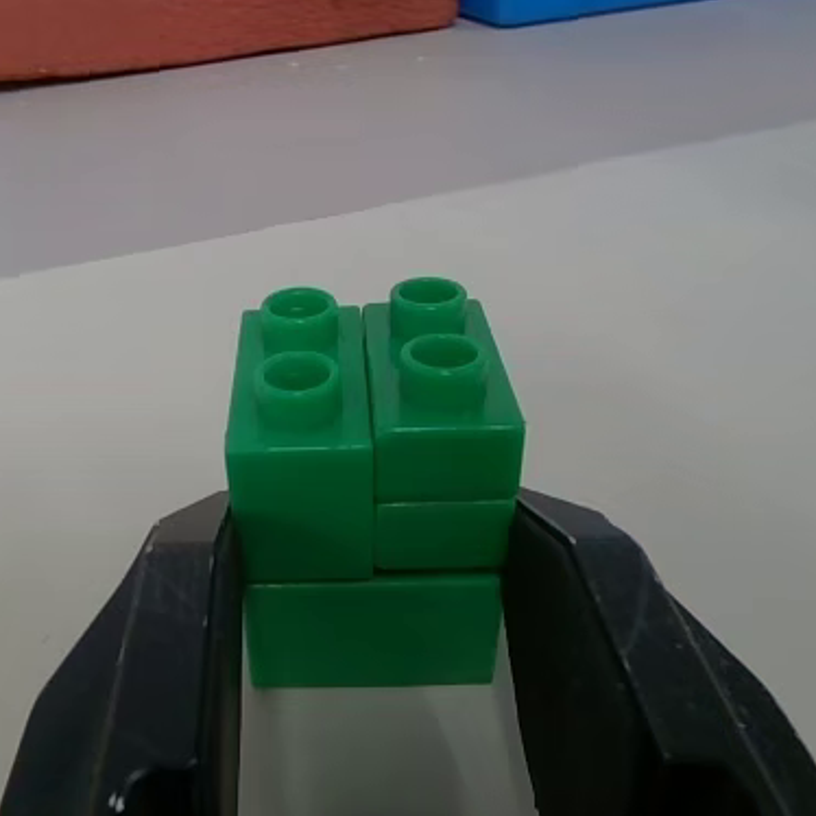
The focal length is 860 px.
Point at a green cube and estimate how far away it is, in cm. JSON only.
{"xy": [302, 424], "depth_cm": 8.9}
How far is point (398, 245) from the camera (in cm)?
21.3
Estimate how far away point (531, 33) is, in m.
0.388
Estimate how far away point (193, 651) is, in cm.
7.2
